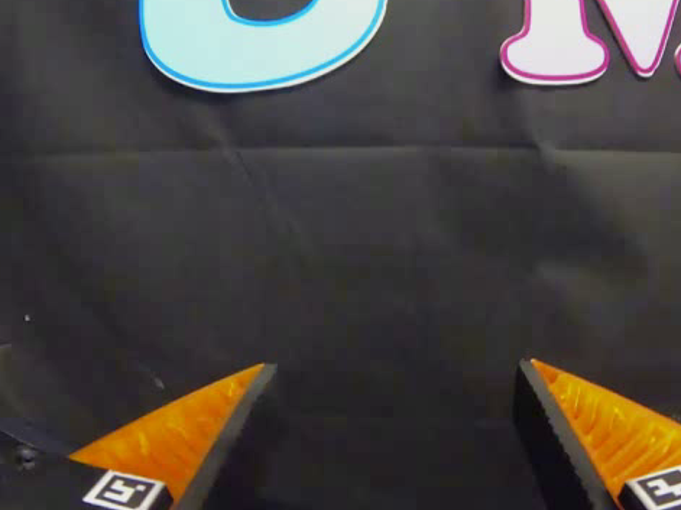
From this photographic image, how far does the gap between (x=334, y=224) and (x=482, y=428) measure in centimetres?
34.8

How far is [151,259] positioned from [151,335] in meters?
0.123

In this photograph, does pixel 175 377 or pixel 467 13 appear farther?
pixel 175 377

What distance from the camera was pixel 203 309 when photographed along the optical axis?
54.3 centimetres

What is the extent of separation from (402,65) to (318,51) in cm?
8.5

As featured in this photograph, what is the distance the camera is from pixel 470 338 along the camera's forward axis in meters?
0.504

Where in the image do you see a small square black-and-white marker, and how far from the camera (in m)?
[125, 490], 0.077 m

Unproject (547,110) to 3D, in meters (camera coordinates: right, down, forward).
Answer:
(0.200, -0.159, 0.408)

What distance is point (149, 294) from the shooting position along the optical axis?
548 millimetres

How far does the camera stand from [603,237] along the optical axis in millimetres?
442

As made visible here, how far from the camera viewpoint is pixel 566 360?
0.497 m

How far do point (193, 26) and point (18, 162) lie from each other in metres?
0.323

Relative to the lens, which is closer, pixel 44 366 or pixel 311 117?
pixel 311 117

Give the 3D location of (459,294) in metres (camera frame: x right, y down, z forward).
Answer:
(0.123, 0.049, 0.488)

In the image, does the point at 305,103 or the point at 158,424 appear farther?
the point at 305,103

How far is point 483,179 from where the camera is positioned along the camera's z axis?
442 millimetres

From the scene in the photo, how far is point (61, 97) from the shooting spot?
47.7 centimetres

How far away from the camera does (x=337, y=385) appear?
55.2 cm
